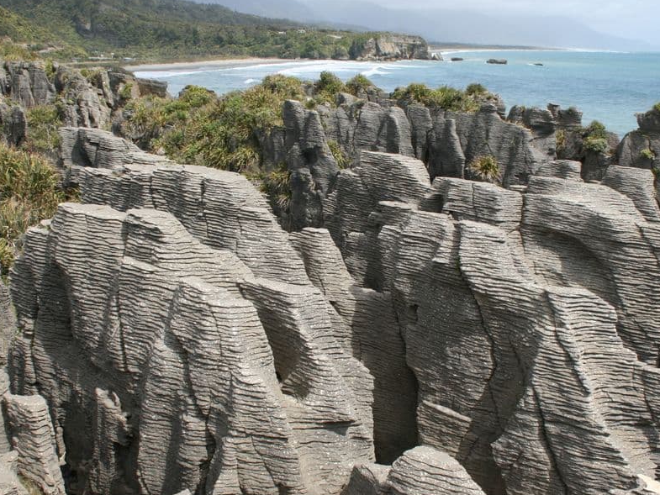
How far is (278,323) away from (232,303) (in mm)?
937

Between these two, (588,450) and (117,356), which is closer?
(588,450)

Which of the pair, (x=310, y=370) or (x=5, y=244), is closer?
(x=310, y=370)

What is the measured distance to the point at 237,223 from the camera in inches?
494

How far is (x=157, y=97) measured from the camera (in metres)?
49.6

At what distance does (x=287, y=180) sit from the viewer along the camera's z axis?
30435mm

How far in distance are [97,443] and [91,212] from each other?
153 inches

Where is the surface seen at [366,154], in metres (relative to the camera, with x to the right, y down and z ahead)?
(0.81, -2.08, 16.26)

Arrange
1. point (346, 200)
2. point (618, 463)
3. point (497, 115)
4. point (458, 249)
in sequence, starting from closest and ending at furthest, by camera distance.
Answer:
point (618, 463) < point (458, 249) < point (346, 200) < point (497, 115)

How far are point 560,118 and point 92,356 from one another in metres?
29.8

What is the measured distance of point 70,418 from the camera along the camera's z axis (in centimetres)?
1318

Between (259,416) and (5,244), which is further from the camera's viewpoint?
(5,244)

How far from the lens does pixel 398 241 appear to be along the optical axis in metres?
12.8

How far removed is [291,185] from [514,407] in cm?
1994

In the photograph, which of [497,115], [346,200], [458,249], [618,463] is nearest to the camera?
[618,463]

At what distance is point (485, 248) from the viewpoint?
447 inches

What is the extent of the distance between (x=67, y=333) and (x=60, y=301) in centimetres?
60

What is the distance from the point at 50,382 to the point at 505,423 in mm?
8042

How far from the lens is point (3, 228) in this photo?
21075 mm

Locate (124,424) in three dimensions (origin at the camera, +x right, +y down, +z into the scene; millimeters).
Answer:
(-3350, 2887, 11841)

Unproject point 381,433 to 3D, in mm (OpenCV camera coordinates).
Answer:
(963, 3484, 13564)

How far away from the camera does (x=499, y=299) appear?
35.9ft

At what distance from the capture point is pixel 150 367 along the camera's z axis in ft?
35.8
